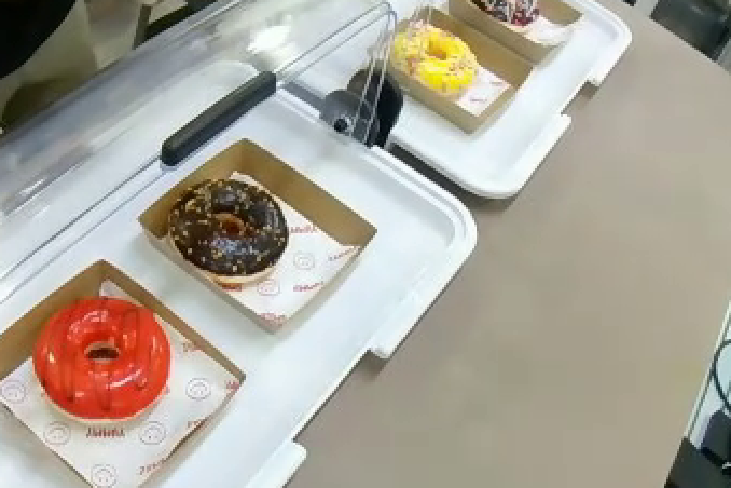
Operator: Let's figure out how wide the chocolate donut at [227, 227] is. (in cm)
Robot: 9.1 cm.
Operator: How wide is the red donut at [102, 353] from the gripper's point of view in cm?
Robot: 9.2 cm.
